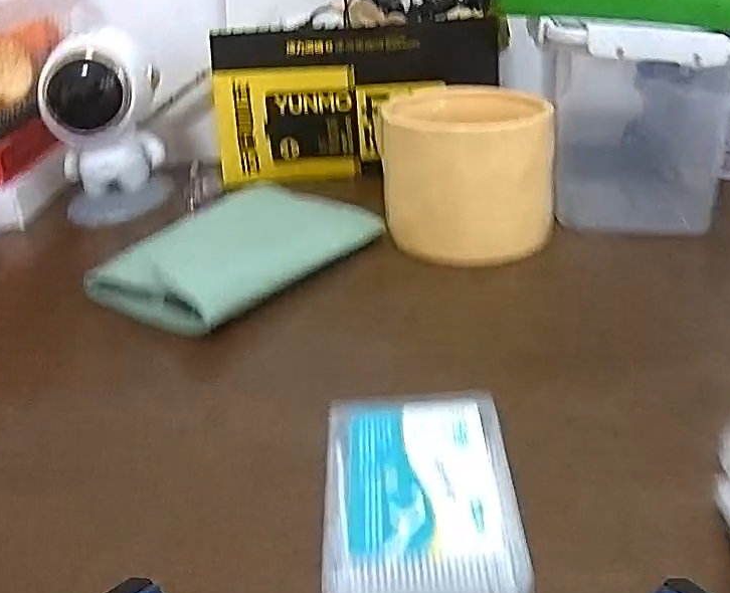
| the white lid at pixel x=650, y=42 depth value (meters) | 0.35 |
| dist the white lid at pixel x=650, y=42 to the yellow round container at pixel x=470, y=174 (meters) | 0.12 |
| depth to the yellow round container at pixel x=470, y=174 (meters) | 0.37 |
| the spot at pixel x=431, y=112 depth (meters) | 0.42 |
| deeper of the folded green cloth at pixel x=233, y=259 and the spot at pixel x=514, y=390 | folded green cloth at pixel x=233, y=259 |
